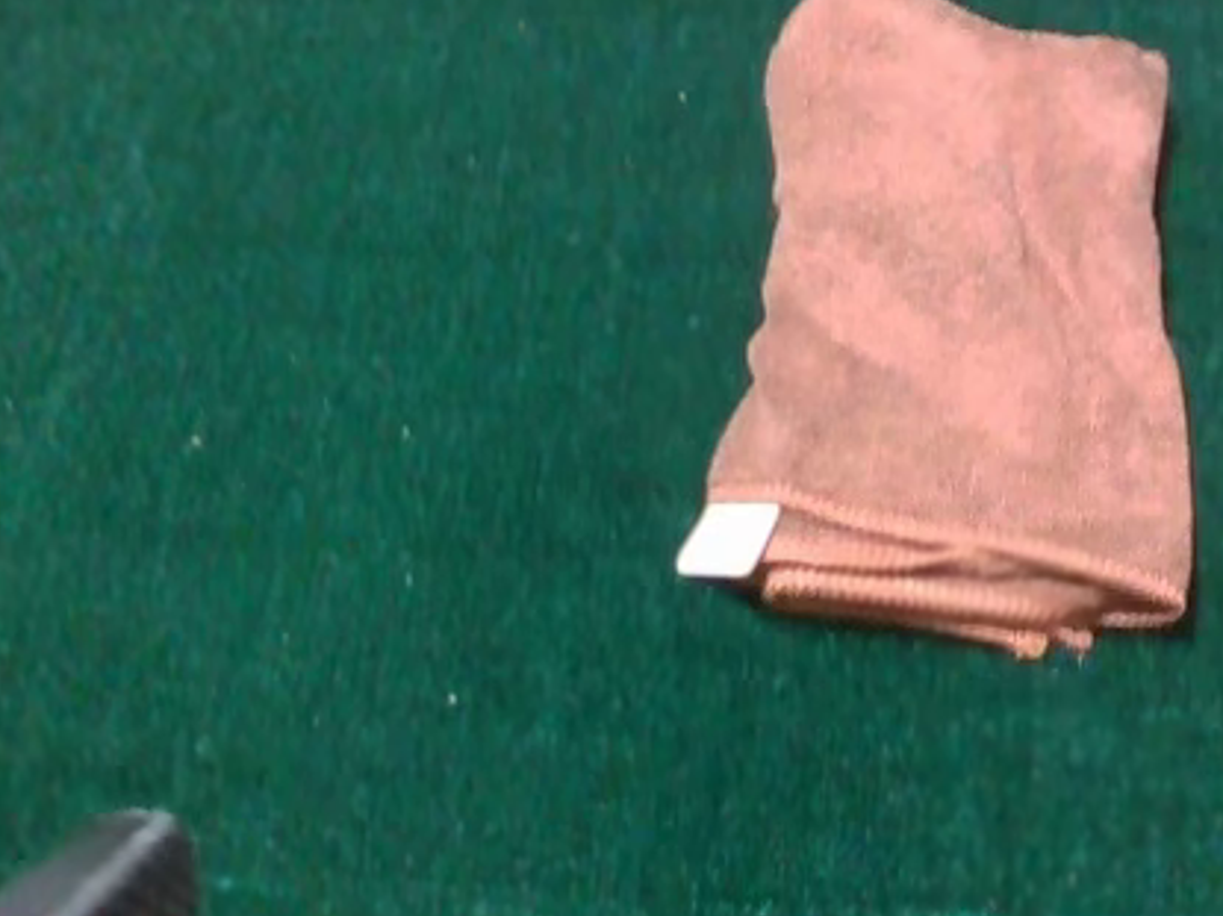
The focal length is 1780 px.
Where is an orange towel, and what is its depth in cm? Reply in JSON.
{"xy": [965, 431], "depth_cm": 43.2}
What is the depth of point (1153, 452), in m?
0.435
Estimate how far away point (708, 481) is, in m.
0.436
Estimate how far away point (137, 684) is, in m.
0.415
